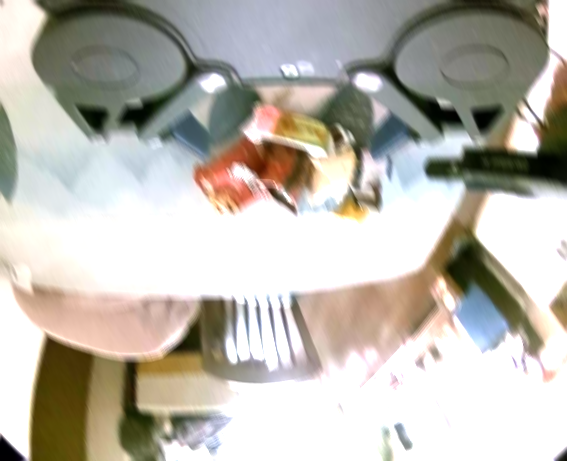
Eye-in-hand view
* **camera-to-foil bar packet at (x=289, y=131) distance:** 0.3 m
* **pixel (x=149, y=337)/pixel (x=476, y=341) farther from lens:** pixel (x=476, y=341)
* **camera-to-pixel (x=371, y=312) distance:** 2.2 m
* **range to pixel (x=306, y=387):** 2.4 m
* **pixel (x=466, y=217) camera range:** 1.8 m
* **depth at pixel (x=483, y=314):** 1.6 m
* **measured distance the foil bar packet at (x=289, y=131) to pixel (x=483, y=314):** 2.3 m
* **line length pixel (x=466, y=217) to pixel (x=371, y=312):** 1.1 m
